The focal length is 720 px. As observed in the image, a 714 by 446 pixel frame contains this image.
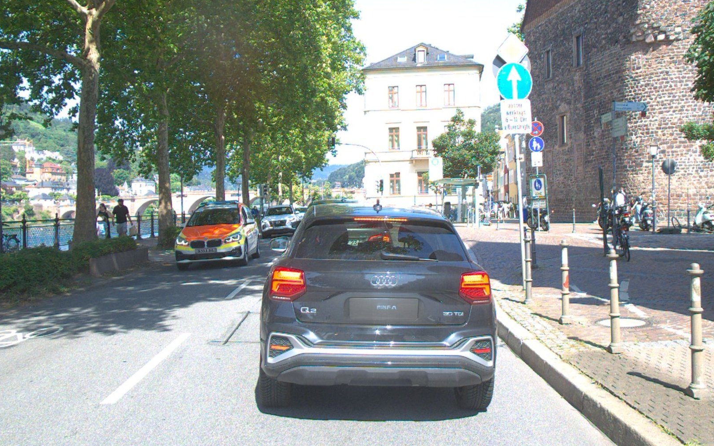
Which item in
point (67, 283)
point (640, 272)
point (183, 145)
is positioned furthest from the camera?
point (183, 145)

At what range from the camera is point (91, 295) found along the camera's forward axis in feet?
43.9

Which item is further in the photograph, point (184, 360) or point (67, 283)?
point (67, 283)

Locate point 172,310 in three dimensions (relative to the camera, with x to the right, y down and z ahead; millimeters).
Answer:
(-2758, 1252, 10755)

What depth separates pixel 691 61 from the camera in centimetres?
1989

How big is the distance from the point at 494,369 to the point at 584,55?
44.0 m

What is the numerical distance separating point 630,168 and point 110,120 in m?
27.8

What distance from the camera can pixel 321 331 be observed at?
4.93 meters

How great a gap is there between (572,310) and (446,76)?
2416 inches

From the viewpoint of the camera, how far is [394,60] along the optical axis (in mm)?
70226

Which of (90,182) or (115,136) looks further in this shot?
(115,136)

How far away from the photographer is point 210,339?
26.7 feet

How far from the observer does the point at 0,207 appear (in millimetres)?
19699

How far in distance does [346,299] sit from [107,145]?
35027 mm

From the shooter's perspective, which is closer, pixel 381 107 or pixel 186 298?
pixel 186 298

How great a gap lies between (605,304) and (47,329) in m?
7.36

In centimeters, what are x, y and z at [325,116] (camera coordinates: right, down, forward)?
(-224, -718, 5033)

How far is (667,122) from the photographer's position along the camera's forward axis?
38.7m

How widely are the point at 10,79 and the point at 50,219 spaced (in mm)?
4487

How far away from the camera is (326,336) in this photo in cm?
482

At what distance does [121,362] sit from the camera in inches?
282

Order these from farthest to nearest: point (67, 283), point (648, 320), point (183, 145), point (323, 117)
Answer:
point (183, 145) > point (323, 117) > point (67, 283) > point (648, 320)

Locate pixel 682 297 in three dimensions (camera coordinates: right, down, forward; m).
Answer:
(4.36, 0.95, 9.58)
